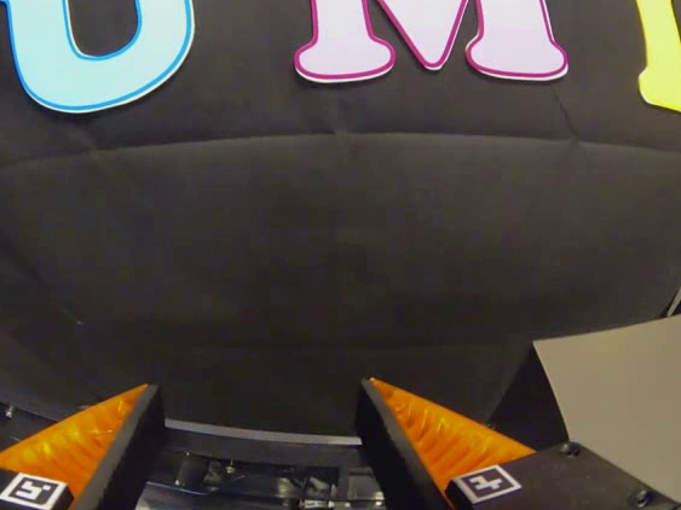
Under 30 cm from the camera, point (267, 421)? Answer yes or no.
No

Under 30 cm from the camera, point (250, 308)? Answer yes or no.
No

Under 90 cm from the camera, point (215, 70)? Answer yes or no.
Yes

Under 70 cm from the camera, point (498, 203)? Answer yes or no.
Yes

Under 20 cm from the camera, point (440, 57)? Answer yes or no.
No

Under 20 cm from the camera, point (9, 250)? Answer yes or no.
No

